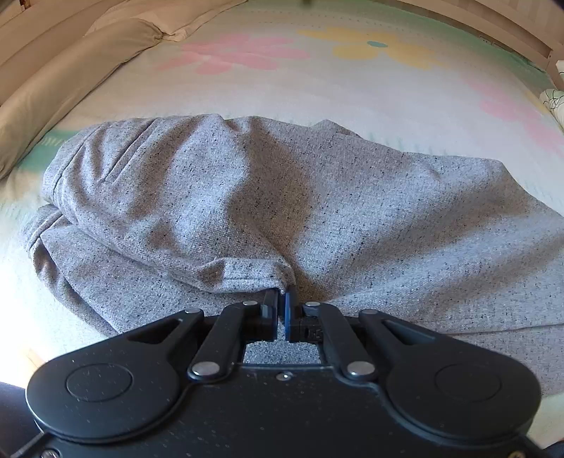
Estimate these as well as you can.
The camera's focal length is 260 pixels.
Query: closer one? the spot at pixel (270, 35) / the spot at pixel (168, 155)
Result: spot at pixel (168, 155)
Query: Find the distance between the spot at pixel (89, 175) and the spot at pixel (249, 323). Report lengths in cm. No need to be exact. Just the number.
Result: 20
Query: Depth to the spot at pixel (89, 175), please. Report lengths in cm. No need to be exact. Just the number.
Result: 18
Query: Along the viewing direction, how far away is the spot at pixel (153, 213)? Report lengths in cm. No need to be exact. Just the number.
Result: 17
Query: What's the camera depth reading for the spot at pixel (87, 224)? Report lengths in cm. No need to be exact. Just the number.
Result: 16
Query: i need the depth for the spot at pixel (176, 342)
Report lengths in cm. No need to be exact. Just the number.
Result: 7
